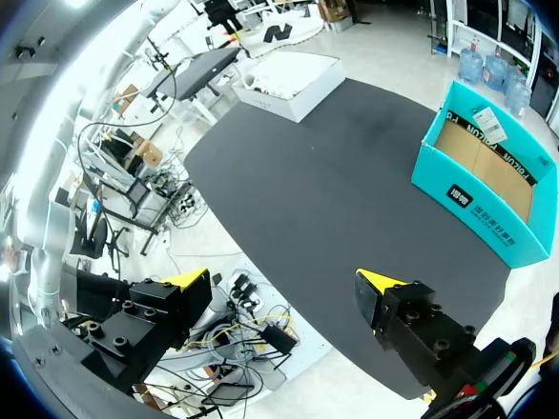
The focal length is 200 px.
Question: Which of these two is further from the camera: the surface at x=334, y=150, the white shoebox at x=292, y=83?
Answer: The white shoebox at x=292, y=83

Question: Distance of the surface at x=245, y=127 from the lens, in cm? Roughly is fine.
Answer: 73 centimeters

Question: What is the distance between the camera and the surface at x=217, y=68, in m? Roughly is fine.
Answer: 1.32 meters

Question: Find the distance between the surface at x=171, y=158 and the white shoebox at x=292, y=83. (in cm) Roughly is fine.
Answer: 212 centimeters

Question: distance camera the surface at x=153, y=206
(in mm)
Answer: 1761 millimeters

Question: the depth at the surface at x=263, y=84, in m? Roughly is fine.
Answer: 0.65 meters

